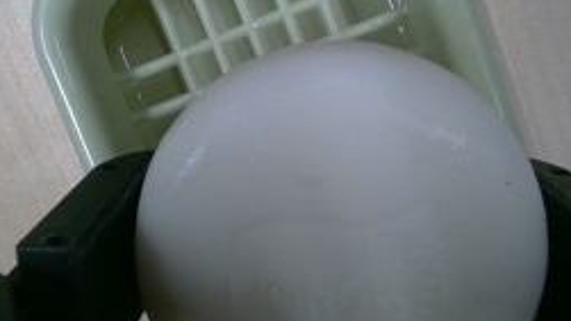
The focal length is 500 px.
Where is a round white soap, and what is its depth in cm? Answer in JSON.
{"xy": [342, 215], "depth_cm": 6.5}
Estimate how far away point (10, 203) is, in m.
0.138
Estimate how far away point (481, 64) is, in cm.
9.6
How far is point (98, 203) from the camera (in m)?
0.075
